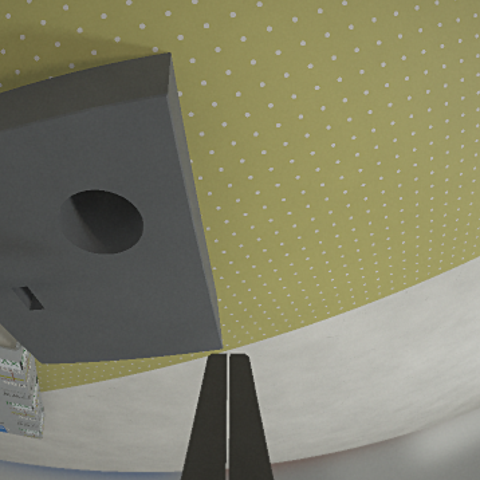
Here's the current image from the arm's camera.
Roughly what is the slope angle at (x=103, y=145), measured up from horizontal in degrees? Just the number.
0
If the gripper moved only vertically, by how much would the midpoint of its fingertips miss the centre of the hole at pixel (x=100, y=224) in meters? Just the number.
0.042
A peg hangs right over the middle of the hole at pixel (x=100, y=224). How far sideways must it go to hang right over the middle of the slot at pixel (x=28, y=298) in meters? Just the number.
0.054
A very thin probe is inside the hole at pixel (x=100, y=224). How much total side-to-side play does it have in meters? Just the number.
0.027
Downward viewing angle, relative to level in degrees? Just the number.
43
